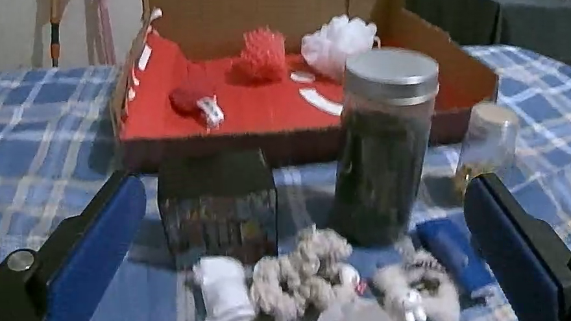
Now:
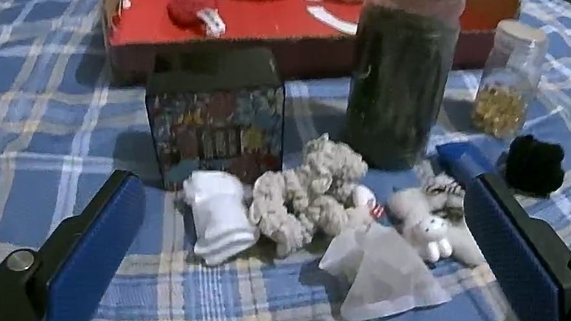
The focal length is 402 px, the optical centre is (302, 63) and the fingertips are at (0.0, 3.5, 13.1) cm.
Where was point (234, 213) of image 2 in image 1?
[237, 293]
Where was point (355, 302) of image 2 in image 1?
out of view
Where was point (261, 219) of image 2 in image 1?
[260, 298]
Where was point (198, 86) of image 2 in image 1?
[202, 190]
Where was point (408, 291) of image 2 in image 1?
out of view
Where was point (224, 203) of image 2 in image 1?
[229, 285]
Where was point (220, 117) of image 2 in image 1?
[223, 214]
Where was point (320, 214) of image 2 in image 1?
[310, 292]
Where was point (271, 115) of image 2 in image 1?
[266, 210]
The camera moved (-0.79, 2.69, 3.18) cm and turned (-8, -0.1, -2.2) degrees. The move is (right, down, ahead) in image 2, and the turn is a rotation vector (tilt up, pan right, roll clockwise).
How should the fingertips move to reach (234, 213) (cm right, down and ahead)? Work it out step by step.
Same point in image 1: (237, 293)
Lens distortion: too large to triangulate
Estimated depth ≈ 17.5 cm
Right of the camera ≈ -3.1 cm
Down from the camera ≈ 6.9 cm
Offset = (right, down, depth) - fingertips = (-3.1, 6.9, 17.5) - (0.0, 3.5, 13.1) = (-3.1, 3.4, 4.4) cm
Between the fingers? no
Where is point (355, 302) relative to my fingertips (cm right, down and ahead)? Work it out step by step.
Same point in image 1: out of view, so can't triangulate
Estimated depth ≈ 14.8 cm
Right of the camera ≈ 2.3 cm
Down from the camera ≈ 10.2 cm
Offset = (right, down, depth) - fingertips = (2.3, 10.2, 14.8) - (0.0, 3.5, 13.1) = (2.3, 6.7, 1.7) cm
Between the fingers? no
